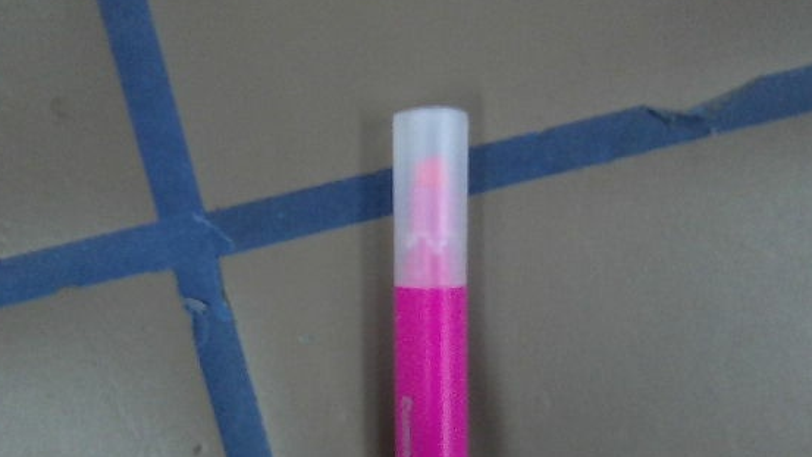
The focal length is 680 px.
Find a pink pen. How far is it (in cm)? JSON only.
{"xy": [429, 172], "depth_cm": 13.8}
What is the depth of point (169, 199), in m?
0.149
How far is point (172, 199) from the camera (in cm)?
14.9
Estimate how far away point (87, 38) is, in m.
0.144
